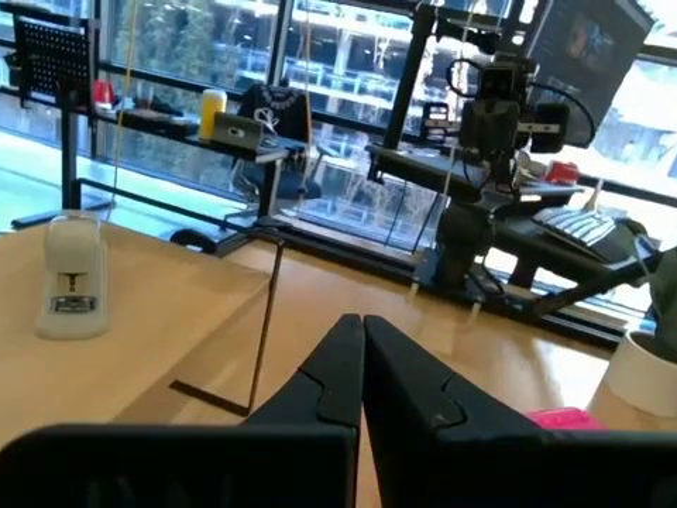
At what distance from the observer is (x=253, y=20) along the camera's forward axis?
10.982 feet

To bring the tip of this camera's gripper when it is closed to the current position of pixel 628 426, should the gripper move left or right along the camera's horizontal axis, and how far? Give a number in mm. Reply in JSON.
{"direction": "right", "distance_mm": 341}

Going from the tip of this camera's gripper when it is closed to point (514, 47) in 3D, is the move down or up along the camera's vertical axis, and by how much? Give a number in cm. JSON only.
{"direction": "up", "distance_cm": 47.5}

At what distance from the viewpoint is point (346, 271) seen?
810mm

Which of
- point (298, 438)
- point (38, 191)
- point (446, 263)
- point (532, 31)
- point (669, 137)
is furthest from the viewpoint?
point (669, 137)

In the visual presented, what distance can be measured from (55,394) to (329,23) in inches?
139.30

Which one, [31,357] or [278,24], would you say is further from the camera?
[278,24]

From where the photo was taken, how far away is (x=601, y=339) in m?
0.746

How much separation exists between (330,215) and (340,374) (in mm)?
3556

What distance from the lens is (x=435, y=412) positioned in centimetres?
6.2

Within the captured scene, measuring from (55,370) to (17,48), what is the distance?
2619 mm

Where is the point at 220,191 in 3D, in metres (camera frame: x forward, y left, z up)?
(3.800, 0.992, 0.525)

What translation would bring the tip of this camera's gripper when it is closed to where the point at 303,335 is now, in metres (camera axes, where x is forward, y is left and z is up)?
(0.470, 0.050, -0.083)

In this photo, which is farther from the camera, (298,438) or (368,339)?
(368,339)

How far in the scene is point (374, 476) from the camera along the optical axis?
1.284 feet

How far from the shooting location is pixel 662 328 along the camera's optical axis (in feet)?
1.940

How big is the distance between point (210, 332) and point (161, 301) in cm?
4.6

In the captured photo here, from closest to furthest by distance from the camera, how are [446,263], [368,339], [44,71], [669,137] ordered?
[368,339] < [446,263] < [44,71] < [669,137]

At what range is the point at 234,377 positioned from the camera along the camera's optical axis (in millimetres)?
471

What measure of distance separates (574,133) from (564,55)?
0.251m

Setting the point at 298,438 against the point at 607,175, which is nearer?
the point at 298,438

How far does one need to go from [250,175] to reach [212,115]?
923 mm

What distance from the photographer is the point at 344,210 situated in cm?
358.5

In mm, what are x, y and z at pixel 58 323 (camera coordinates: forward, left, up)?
(241, 153, -38)

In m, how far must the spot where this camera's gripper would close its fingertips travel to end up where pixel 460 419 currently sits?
0.051

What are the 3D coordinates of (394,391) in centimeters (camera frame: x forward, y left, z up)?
(7.4, -0.9, -2.2)

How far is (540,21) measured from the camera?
97.7 centimetres
